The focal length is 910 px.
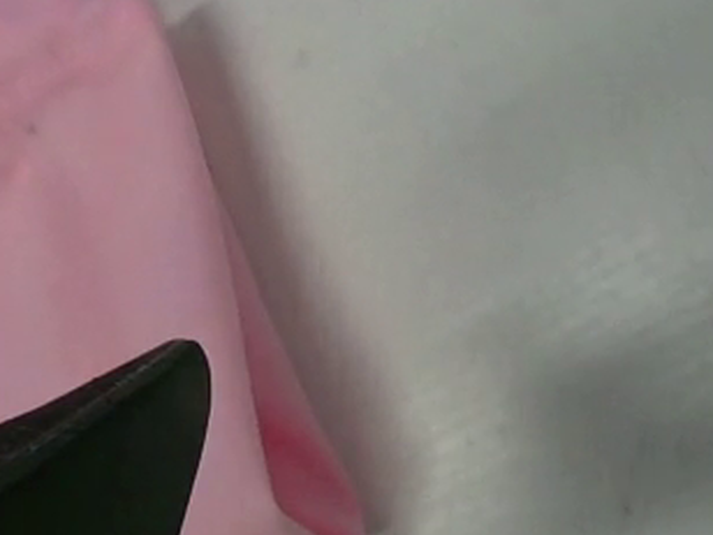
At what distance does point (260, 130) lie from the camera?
0.841ft

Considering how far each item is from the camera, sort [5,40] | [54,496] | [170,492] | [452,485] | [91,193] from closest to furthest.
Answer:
[54,496] < [170,492] < [452,485] < [91,193] < [5,40]

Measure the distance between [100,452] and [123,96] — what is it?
0.166 metres

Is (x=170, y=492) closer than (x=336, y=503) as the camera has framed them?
Yes

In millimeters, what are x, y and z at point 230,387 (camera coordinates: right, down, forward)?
(-32, 31, 242)

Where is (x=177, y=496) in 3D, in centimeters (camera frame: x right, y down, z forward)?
(-2.6, 3.4, 14.1)

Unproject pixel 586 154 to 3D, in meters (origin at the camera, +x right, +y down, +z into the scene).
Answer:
(0.055, -0.027, 0.213)

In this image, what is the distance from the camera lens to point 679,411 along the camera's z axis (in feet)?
0.652

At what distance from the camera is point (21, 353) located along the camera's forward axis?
0.276 m

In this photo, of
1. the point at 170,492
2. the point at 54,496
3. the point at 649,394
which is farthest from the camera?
the point at 649,394

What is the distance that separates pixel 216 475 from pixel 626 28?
0.151 m

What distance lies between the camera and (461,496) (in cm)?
22.2

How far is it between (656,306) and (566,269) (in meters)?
0.023

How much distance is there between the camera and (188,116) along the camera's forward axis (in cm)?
25.7

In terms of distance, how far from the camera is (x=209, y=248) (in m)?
0.254

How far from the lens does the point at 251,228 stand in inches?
10.05

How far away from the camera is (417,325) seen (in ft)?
0.756

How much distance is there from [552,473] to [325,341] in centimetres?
6.8

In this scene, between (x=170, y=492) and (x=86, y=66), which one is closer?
(x=170, y=492)

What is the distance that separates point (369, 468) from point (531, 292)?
0.061m

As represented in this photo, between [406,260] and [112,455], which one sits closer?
[112,455]

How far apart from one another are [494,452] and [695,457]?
0.048m

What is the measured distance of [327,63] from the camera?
9.78 inches
